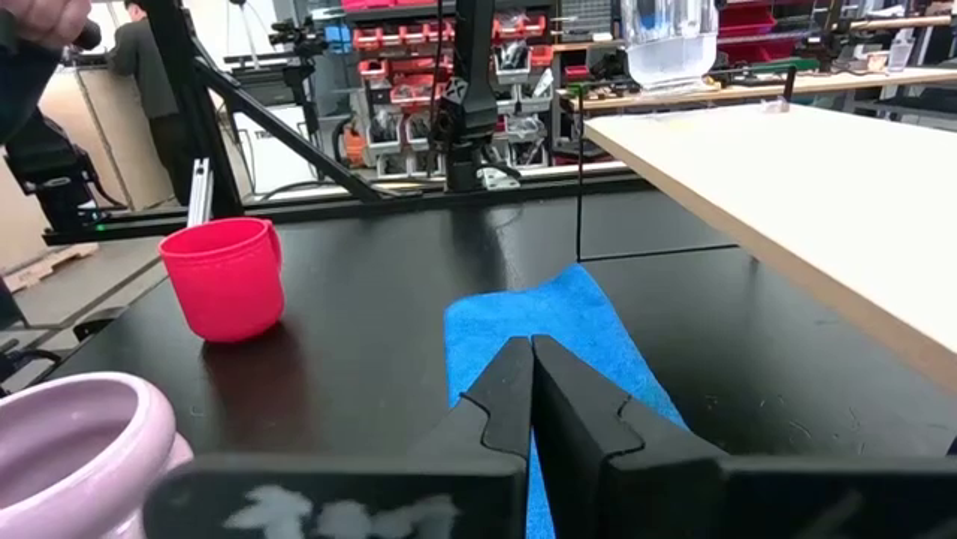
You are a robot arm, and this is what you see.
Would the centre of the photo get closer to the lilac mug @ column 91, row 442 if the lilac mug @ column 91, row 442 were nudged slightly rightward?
Yes.
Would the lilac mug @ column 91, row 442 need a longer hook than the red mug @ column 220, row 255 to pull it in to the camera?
No.
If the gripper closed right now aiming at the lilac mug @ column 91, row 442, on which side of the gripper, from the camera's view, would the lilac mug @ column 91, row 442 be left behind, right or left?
Left.
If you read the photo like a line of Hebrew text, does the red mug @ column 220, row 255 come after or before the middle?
After.
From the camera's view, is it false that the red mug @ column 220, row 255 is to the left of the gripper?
No.
